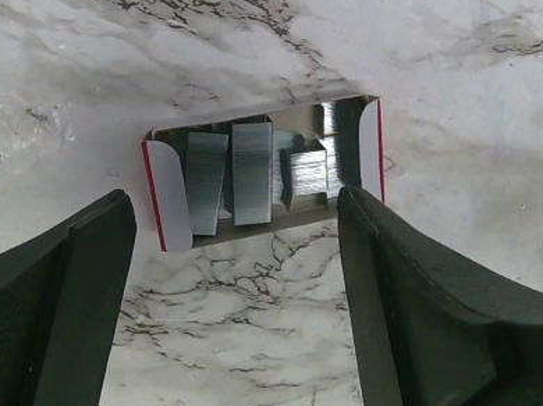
The camera is separated from the small box at column 341, row 131 by 178 millimeters.
From one end to the other, the small box at column 341, row 131 is roughly 76 millimeters.
